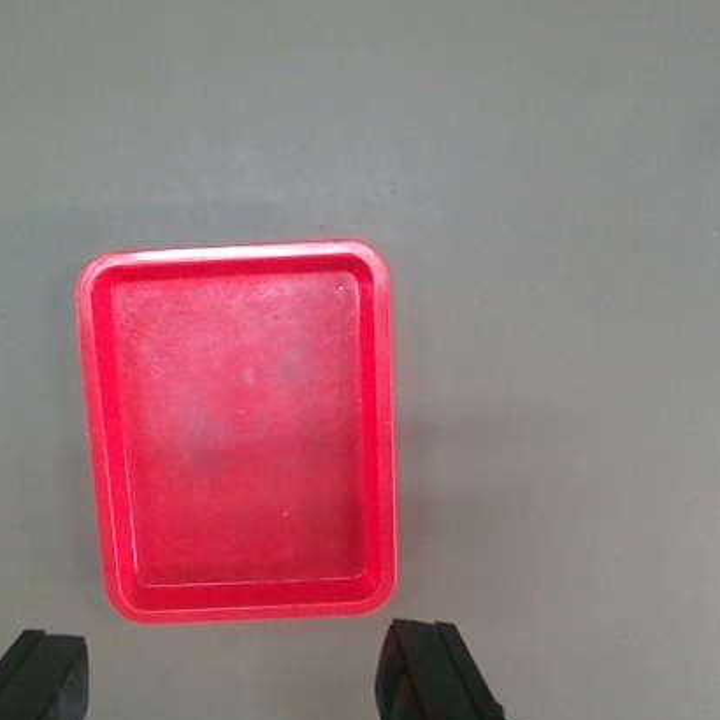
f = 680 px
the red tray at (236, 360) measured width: 26.1 cm
